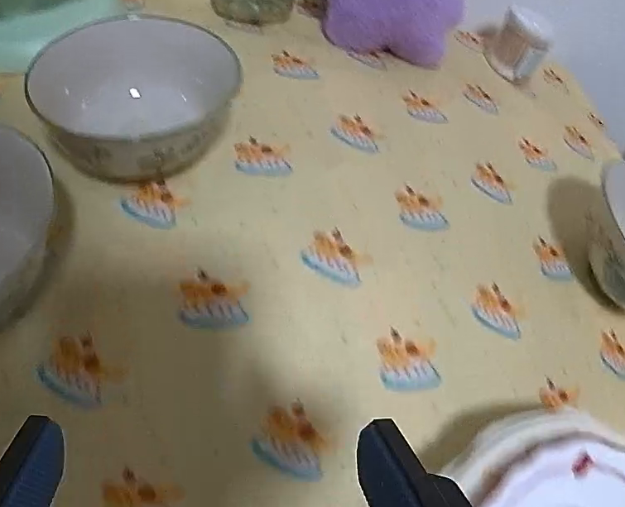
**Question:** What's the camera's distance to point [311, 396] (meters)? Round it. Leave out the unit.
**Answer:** 0.26

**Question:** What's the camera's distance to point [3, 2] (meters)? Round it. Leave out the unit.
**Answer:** 0.35

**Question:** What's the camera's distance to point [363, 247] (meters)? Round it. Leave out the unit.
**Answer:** 0.32

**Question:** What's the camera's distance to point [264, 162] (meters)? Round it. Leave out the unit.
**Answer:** 0.34

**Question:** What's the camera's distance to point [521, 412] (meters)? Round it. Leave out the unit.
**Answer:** 0.28

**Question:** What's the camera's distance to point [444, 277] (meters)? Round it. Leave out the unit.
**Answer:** 0.33

